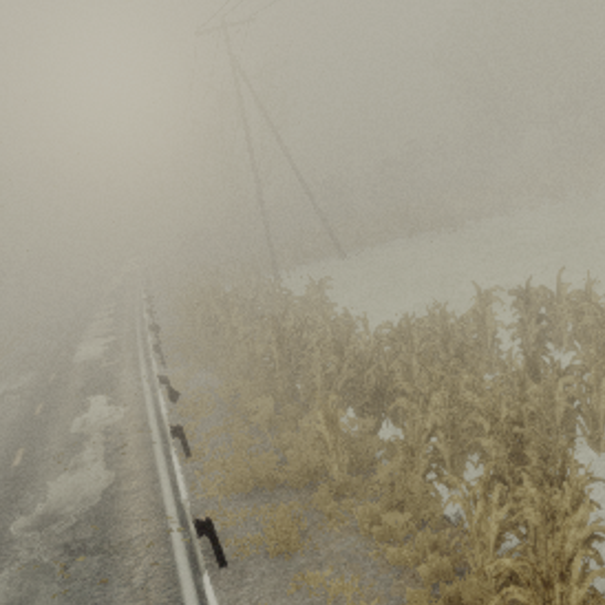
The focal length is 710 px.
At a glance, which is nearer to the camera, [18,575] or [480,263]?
[18,575]

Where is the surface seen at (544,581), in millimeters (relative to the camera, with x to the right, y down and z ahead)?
(1942, 2263, 5560)

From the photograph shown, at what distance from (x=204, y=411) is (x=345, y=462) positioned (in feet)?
23.1

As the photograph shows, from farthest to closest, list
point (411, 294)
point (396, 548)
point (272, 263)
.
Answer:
1. point (272, 263)
2. point (411, 294)
3. point (396, 548)

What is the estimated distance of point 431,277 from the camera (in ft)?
98.3

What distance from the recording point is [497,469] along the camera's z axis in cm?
990

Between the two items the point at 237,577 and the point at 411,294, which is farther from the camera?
the point at 411,294

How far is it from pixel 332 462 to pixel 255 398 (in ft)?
16.3

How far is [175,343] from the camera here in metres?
28.5

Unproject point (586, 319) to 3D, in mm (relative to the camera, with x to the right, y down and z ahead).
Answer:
(5175, 468, 13948)

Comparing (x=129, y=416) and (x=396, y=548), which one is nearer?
(x=396, y=548)

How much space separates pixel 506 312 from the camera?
21.8 metres

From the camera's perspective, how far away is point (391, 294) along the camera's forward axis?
2889 cm

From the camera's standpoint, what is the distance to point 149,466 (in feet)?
47.3

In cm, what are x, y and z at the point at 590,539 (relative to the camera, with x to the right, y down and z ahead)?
(333, 279, 818)

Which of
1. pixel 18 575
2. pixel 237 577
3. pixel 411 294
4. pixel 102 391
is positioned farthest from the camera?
pixel 411 294

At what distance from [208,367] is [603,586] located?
16.1 m
